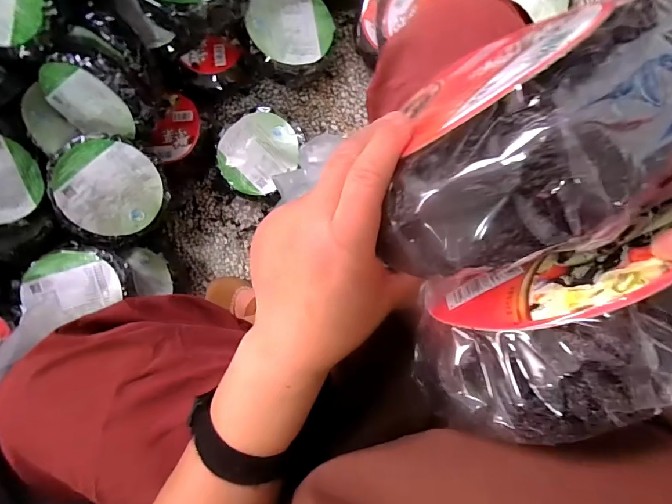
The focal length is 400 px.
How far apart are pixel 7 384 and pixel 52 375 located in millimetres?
58

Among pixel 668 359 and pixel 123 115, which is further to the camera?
pixel 123 115

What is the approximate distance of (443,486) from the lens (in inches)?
6.89

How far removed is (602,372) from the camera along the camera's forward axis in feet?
0.47

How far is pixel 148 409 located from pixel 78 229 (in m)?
0.45

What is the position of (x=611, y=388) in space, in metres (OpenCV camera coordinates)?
(0.101, 0.050, 0.141)

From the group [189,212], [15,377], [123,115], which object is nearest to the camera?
[15,377]

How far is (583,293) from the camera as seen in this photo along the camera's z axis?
6.09 inches

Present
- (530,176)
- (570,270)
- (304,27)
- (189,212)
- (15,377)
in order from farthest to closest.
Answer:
(189,212) > (304,27) > (15,377) > (570,270) > (530,176)

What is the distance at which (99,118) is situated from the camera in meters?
0.67

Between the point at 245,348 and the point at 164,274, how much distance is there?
2.023 ft

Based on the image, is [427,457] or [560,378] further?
[427,457]

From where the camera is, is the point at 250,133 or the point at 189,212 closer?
the point at 250,133

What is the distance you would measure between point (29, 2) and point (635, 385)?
2.556ft

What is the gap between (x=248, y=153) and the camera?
73.6 centimetres

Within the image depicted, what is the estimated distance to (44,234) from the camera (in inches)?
28.23

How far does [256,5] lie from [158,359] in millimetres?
623

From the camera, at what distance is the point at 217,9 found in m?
0.64

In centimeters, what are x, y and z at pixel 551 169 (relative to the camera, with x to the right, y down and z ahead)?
(7.4, -2.8, 13.5)

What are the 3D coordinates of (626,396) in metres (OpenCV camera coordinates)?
(0.105, 0.052, 0.140)

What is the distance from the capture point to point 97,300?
64.5cm

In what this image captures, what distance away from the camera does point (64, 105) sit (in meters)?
0.68

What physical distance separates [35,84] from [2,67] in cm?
4.6
